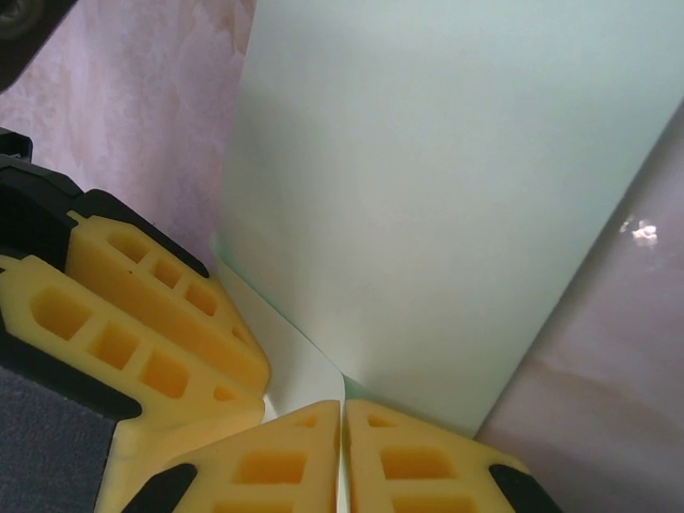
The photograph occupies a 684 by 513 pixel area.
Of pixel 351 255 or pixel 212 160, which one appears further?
pixel 212 160

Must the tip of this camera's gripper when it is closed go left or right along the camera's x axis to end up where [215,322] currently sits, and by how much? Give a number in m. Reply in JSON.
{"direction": "left", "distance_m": 0.034}

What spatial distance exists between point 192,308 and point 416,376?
0.058 metres

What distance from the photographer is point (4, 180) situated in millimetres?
95

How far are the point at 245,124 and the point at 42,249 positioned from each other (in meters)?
0.061

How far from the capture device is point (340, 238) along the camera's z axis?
0.100 metres

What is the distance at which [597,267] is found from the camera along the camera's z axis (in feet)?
0.213

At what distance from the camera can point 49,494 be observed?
2.69 inches

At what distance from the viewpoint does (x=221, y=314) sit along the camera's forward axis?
0.118 m

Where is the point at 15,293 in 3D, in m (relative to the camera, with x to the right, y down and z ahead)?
(-0.059, 0.006, 0.074)

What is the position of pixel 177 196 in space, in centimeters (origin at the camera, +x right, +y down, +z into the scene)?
(-5.9, -2.3, 14.9)

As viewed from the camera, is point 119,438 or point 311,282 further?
point 311,282

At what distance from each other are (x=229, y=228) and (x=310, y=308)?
0.041m

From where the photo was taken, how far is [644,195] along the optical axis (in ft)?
0.199

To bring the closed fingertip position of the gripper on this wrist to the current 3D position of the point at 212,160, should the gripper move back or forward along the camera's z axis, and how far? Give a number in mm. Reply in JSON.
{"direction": "forward", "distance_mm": 40}

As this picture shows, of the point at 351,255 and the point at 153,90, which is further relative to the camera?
the point at 153,90

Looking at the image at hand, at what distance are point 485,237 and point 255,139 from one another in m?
0.072

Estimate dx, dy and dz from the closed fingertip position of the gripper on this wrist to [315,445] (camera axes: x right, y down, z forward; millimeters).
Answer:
(-5, -5, -24)

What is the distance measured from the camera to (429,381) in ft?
0.280

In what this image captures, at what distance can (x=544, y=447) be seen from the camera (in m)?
0.071

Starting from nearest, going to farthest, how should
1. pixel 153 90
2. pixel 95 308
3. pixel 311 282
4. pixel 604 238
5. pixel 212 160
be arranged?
pixel 604 238
pixel 95 308
pixel 311 282
pixel 212 160
pixel 153 90

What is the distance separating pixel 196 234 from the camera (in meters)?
0.142

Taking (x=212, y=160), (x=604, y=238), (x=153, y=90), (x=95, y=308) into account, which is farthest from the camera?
(x=153, y=90)

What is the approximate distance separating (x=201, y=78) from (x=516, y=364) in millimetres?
126

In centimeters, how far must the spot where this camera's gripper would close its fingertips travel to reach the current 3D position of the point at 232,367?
3.4

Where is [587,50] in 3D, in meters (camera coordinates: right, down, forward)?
(0.038, -0.033, 0.065)

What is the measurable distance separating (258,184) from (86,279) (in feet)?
0.162
